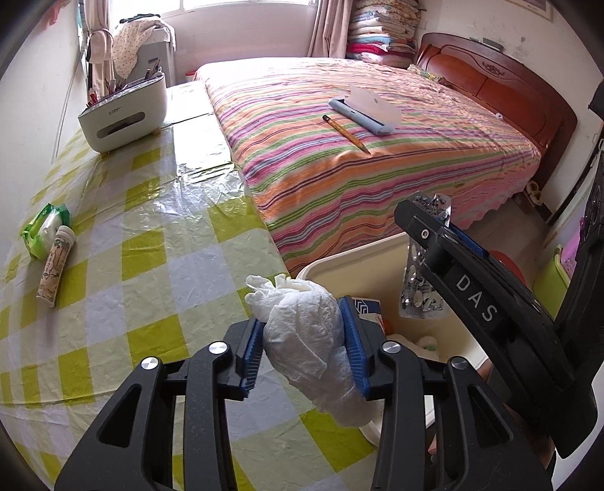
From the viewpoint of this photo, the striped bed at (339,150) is 334 millimeters away.
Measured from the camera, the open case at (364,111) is 421 millimeters away.
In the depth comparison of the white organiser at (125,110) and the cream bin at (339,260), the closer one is the cream bin.
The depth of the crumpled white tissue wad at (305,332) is 90 millimeters.
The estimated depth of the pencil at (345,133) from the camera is 368 millimeters.
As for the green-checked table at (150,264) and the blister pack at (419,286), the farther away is the green-checked table.
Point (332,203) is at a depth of 331 millimeters.
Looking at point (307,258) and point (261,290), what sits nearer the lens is point (261,290).
